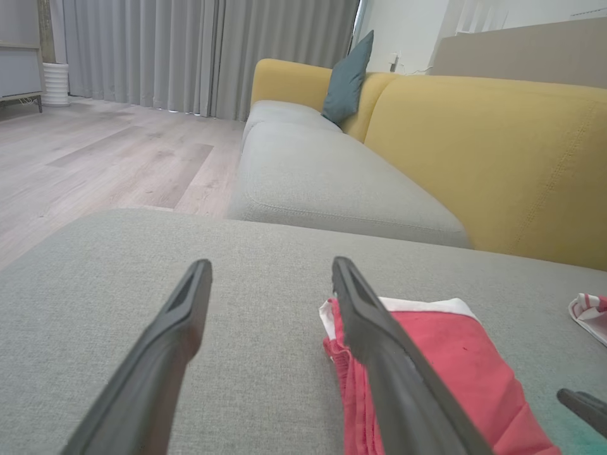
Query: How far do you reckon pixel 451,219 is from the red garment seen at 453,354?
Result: Approximately 0.613 m
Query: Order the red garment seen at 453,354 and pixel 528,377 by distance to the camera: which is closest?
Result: The red garment seen at 453,354
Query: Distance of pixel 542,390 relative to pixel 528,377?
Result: Approximately 0.014 m
